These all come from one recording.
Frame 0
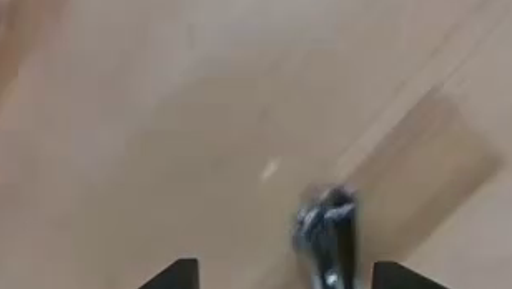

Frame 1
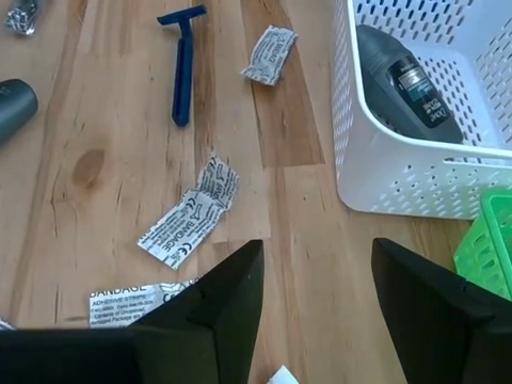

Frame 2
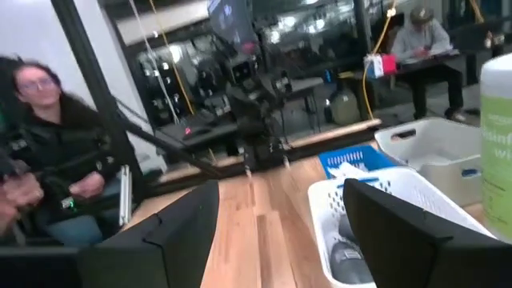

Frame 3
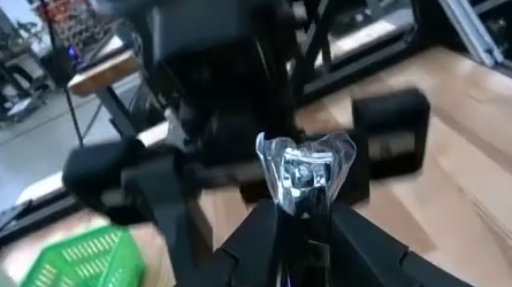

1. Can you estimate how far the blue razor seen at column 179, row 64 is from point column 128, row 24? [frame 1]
About 7.4 centimeters.
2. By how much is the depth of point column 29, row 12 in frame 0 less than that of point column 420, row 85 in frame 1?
9.3 centimeters.
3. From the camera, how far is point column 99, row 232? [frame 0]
About 13.7 centimeters.
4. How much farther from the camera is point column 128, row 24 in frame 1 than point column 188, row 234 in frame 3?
13.3 centimeters.
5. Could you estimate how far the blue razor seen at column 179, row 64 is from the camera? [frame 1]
About 26.9 centimeters.
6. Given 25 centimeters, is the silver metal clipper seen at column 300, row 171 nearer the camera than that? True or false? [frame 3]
True.
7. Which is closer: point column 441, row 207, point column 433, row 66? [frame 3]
Point column 441, row 207.
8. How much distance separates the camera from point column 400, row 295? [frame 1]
About 8.2 centimeters.
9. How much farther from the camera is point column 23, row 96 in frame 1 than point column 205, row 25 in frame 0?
9.4 centimeters.
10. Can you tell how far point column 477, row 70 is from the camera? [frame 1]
About 27.8 centimeters.
